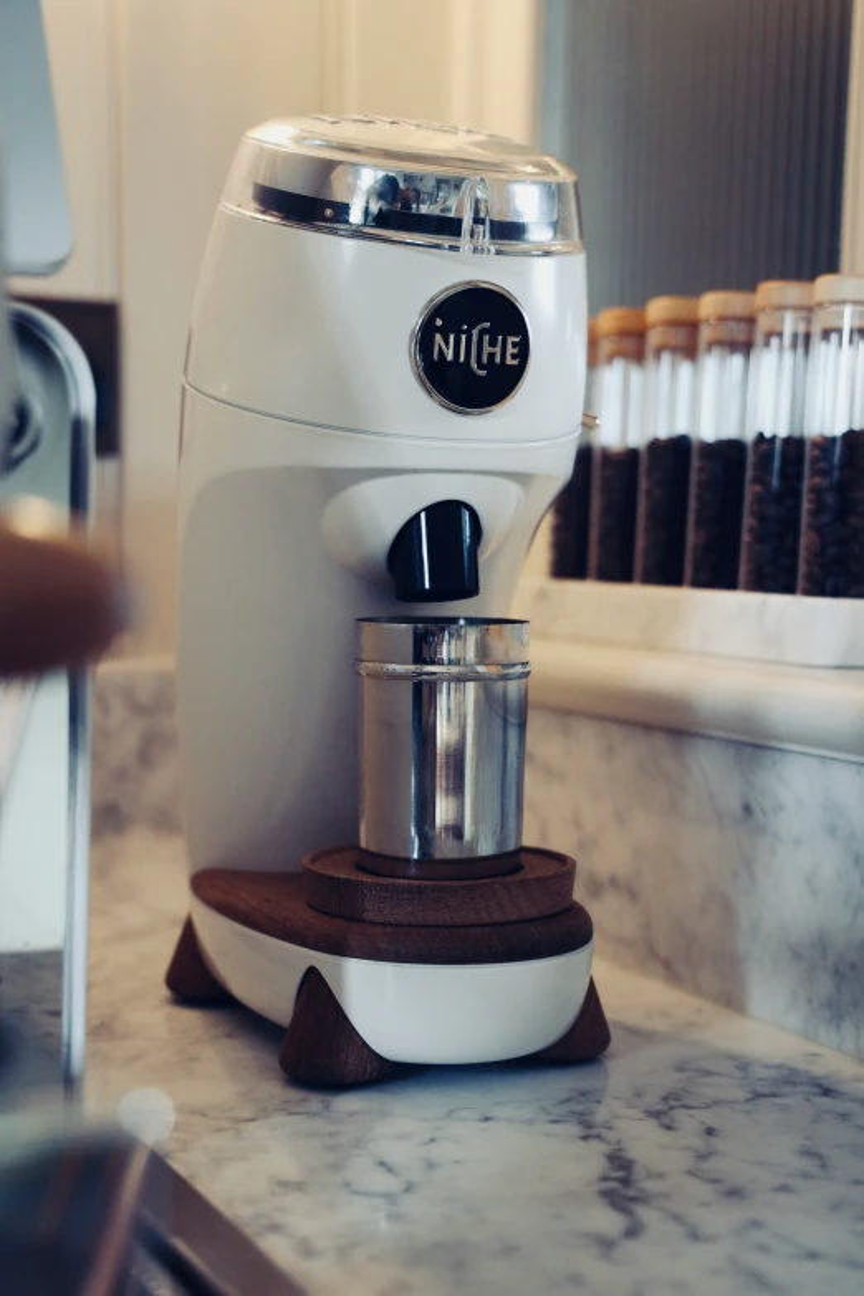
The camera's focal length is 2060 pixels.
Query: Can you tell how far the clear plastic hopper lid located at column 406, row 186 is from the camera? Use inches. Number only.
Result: 26.2
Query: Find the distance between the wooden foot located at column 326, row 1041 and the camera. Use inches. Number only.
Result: 26.2
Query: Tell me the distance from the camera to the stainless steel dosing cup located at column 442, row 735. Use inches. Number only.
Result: 26.5
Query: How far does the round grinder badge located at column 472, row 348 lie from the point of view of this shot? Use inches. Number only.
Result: 26.5
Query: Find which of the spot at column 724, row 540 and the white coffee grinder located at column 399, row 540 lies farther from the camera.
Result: spot at column 724, row 540
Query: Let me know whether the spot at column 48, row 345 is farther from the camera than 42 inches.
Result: No
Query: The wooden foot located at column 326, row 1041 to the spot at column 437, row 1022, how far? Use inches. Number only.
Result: 1.4
